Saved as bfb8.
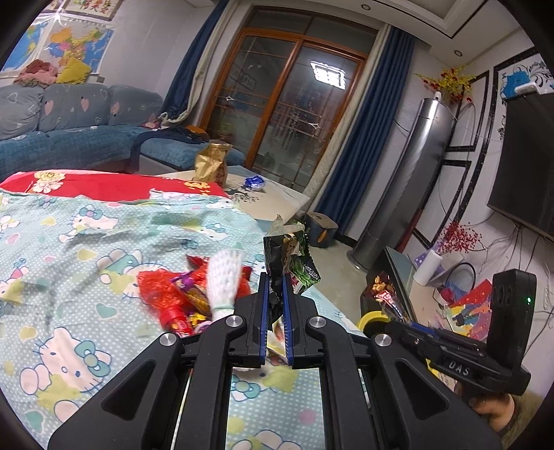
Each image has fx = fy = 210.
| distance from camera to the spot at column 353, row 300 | 138 cm |
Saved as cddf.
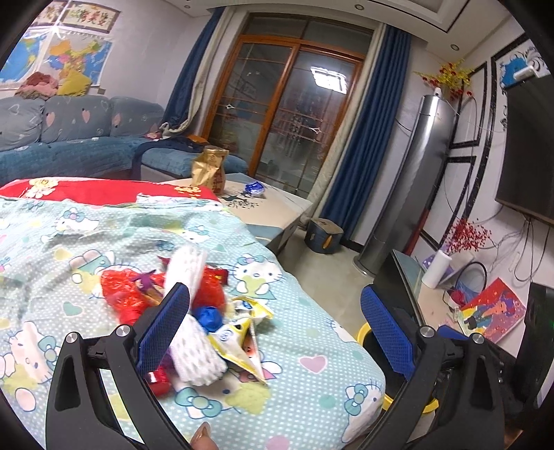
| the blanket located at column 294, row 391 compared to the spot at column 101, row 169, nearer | the blanket located at column 294, row 391 |
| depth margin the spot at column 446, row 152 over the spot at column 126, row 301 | 119 cm |
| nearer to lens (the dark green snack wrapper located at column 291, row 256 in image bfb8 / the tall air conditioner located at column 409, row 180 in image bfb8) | the dark green snack wrapper |
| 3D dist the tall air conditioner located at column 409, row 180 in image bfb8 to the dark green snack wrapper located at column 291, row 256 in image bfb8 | 184 cm |
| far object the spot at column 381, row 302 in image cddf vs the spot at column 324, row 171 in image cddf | the spot at column 324, row 171 in image cddf |
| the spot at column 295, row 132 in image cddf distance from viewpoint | 231 cm |
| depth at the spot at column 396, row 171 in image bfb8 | 163 cm |
